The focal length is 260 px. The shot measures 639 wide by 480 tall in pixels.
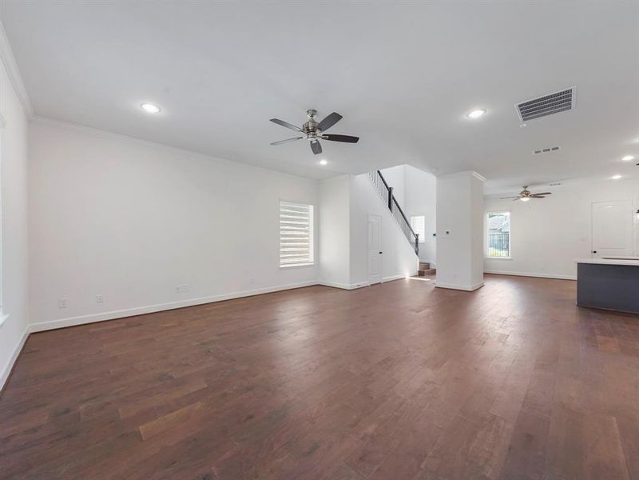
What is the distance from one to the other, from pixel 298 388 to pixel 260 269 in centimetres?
406

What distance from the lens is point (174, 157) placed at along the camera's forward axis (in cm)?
485

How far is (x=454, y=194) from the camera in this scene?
21.8ft

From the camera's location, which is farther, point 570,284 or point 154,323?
point 570,284

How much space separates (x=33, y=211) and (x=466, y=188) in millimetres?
8042

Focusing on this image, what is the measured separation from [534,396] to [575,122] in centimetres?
368

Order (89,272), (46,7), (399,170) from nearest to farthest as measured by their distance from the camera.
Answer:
1. (46,7)
2. (89,272)
3. (399,170)

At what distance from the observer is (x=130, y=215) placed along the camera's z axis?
438 cm

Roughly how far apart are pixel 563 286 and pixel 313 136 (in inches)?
323

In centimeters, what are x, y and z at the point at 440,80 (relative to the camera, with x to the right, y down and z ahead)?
(123, -162, 269)

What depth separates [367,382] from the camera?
237 cm

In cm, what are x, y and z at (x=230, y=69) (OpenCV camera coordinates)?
(-86, -164, 255)

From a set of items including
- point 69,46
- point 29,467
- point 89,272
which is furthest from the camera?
point 89,272

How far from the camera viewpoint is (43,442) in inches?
66.5

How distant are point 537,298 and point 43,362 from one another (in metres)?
8.22

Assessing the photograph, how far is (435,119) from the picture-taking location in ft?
11.7

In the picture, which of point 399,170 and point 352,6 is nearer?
point 352,6

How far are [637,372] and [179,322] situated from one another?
5489 millimetres

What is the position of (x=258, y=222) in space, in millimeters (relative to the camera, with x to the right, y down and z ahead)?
(-1407, -395, 6094)

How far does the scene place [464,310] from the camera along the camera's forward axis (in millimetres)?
4797

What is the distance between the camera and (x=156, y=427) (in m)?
1.82

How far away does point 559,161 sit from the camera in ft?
17.9

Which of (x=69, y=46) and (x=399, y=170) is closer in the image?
(x=69, y=46)
